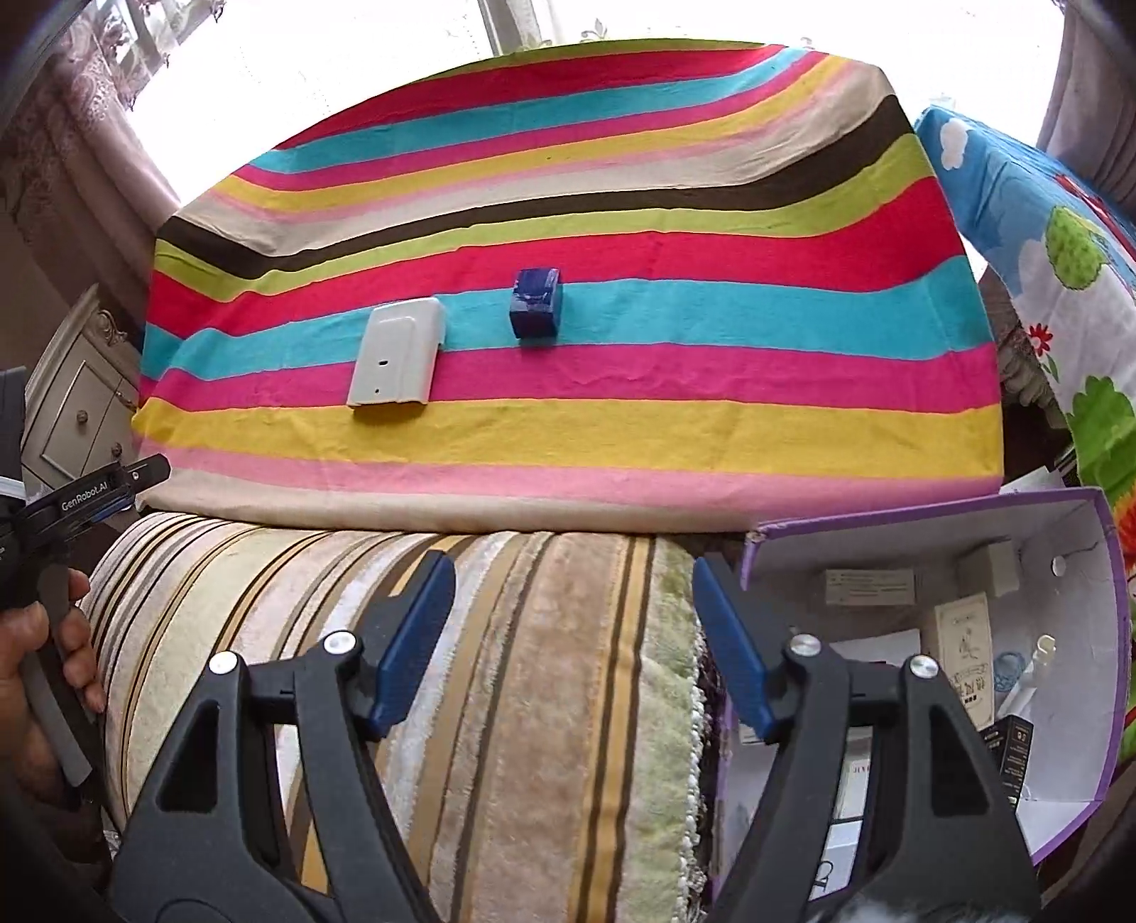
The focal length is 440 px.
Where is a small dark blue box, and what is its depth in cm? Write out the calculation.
Position in the image: (537, 300)
Endpoints: (510, 305), (561, 305)
Size in pixels = 561 - 510 = 51 px
True size ≈ 3.2 cm
Depth = focal length × true size / size in pixels = 440 × 3.2 / 51 = 27.6 cm
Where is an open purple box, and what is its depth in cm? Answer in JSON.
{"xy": [924, 526], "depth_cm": 17.7}
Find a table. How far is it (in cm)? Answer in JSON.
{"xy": [640, 441], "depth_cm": 22.4}
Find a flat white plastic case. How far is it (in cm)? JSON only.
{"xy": [396, 353], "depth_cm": 26.5}
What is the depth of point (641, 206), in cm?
35.1
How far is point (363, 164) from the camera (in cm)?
49.1
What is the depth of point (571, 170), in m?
0.415
